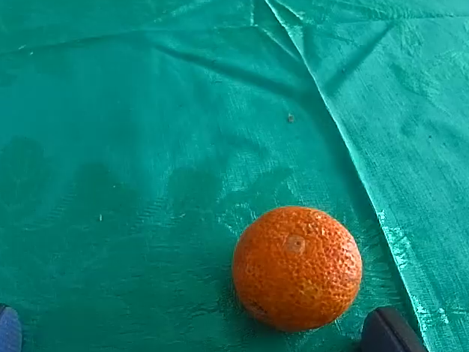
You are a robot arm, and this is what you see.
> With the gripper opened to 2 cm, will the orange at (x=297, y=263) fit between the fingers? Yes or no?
no
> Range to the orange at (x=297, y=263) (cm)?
10.2 cm or so.
